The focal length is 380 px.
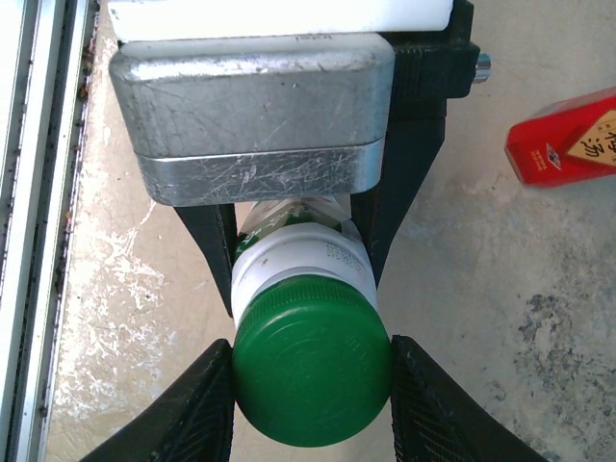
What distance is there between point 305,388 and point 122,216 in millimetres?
225

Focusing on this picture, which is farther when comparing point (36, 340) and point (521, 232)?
point (521, 232)

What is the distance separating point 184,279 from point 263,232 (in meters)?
0.163

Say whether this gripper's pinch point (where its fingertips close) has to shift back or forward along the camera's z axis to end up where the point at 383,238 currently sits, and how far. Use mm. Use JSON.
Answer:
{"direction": "forward", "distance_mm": 44}

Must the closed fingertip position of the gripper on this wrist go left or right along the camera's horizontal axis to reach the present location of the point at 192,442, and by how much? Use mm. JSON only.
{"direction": "left", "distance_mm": 18}

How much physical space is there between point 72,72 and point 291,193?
27.4 cm

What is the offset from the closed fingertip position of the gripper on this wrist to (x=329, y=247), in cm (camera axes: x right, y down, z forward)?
(0.5, -2.7, 2.2)

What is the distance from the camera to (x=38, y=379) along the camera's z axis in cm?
25.3

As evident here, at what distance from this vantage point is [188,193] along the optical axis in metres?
0.060

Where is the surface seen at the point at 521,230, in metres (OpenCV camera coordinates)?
(0.191, 0.001, 0.335)

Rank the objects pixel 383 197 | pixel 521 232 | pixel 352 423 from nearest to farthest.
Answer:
pixel 352 423, pixel 383 197, pixel 521 232

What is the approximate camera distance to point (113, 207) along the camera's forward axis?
0.863 ft

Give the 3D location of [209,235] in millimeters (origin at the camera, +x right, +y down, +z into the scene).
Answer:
(-34, 2, 131)

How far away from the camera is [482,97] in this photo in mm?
326

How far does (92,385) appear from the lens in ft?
0.854

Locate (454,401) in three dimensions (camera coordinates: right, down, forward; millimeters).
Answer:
(24, 29, 62)

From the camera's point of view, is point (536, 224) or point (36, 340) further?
point (536, 224)

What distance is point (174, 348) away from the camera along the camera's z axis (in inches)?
10.71

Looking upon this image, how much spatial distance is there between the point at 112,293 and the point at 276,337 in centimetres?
22.2

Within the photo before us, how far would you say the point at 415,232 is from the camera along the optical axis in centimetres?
31.3

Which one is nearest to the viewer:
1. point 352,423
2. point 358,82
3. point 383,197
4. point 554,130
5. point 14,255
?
point 358,82

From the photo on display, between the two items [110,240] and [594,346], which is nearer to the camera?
[110,240]

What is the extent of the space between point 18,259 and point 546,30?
46.6 cm

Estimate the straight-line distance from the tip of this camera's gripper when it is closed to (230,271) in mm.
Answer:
58

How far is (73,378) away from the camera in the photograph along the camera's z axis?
0.258 m

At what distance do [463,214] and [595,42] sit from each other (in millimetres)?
215

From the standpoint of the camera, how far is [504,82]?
0.331 metres
